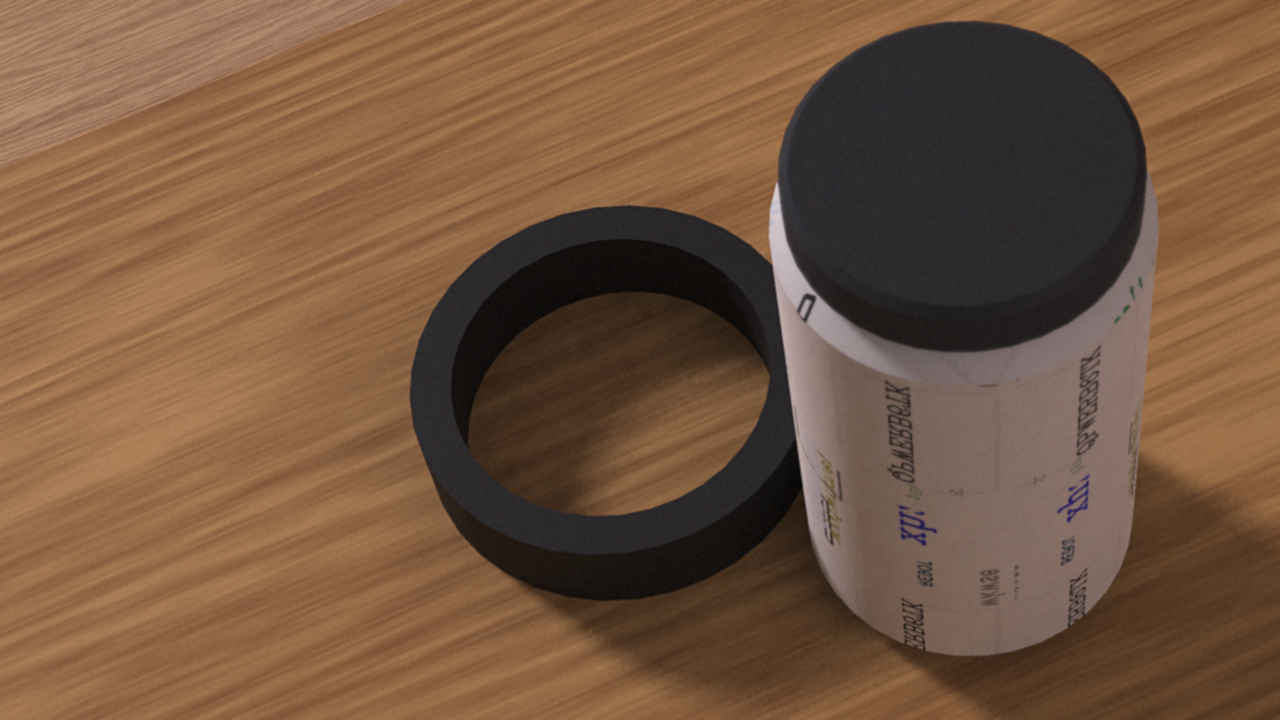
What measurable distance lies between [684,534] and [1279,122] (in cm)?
19.3

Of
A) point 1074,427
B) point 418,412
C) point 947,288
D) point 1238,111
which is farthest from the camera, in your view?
point 1238,111

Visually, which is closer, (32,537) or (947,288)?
(947,288)

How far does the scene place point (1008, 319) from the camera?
18.56 inches

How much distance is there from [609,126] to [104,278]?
137mm

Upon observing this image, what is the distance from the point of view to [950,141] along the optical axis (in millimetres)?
489

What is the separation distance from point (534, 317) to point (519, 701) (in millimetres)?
103

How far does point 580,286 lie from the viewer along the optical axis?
0.650 metres

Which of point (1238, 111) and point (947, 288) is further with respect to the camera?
point (1238, 111)

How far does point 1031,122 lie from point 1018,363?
1.80 inches

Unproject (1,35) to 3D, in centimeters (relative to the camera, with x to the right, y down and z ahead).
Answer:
(-47.7, -24.2, 194.9)

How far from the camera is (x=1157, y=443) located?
615 mm

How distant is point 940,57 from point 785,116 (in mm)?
179

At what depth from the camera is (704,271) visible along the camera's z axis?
2.078 ft

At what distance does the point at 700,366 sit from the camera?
64.1 centimetres

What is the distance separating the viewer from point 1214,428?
0.615m

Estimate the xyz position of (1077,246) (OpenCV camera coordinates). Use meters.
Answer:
(0.079, -0.021, 0.474)

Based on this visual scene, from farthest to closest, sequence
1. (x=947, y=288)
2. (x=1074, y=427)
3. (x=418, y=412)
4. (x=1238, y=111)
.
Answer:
(x=1238, y=111), (x=418, y=412), (x=1074, y=427), (x=947, y=288)

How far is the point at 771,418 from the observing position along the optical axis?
603 millimetres

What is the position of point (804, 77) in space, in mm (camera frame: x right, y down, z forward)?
(43, -74, 683)

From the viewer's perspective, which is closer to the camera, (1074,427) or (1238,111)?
(1074,427)

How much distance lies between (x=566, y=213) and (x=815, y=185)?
161mm

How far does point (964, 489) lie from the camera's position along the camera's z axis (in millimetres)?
519
